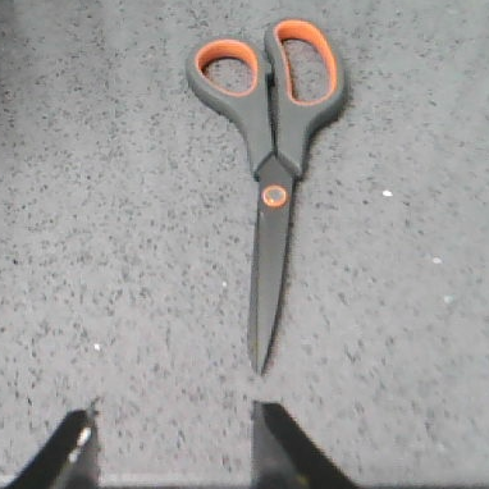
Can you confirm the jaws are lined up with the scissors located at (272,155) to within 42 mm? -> no
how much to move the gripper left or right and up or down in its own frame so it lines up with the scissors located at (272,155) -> right: 4.7 cm, up: 2.4 cm
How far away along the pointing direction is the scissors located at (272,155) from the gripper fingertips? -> 18.9 cm
